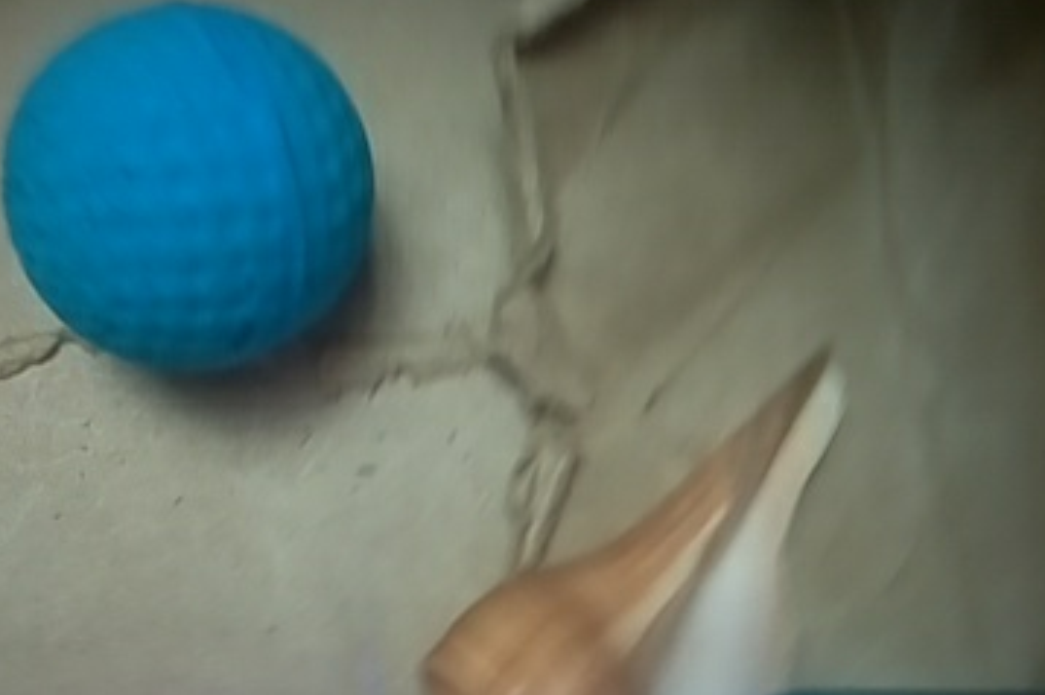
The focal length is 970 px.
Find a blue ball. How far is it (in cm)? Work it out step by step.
Position in the image: (191, 170)
Edge pixels: (108, 25), (270, 349)
Span in the image = sqrt((270 - 108)^2 + (349 - 25)^2) = 362 px
True span: about 3.7 cm
Distance = focal length * true span / span in the image = 970 * 3.7 / 362 = 9.9 cm
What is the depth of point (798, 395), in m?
0.128
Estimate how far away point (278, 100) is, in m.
0.099
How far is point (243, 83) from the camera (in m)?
0.098
